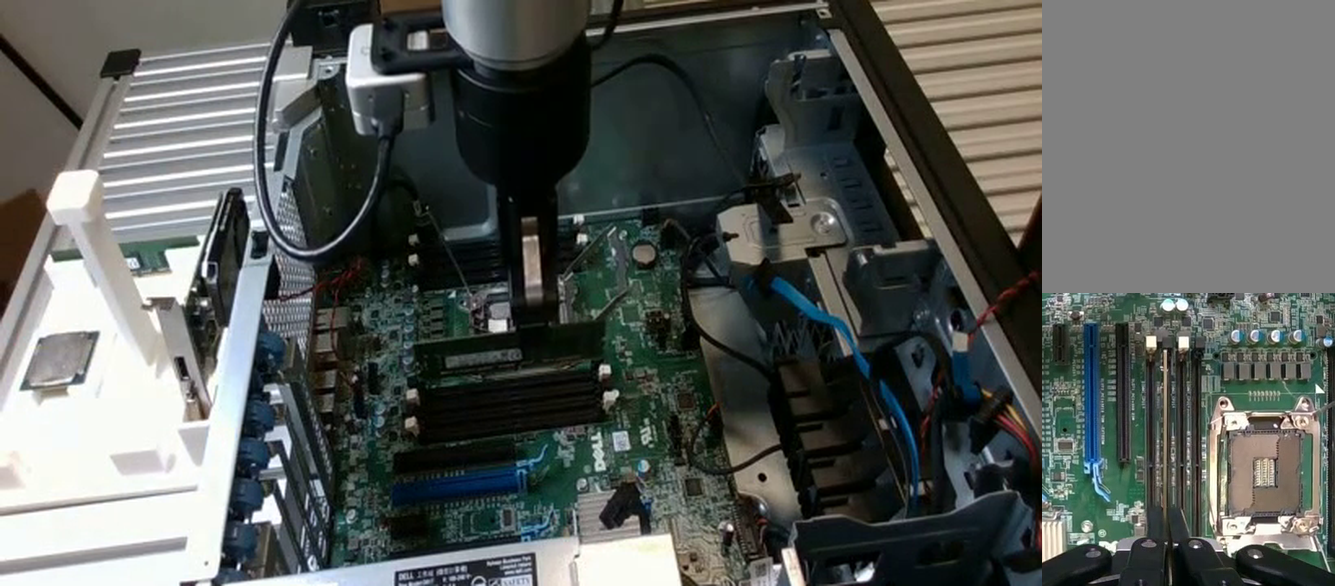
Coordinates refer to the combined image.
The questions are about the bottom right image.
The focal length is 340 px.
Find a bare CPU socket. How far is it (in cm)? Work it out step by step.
Pixel: (1266, 468)
Edges: (1264, 516), (1265, 432)
Apparent span = √((1265 - 1264)² + (516 - 432)²) = 84 px
True span ≈ 5.7 cm
Depth = focal length · true span / apparent span = 340 · 5.7 / 84 = 23.1 cm
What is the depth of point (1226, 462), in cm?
23.0
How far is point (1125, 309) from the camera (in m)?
0.229
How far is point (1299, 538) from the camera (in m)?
0.224
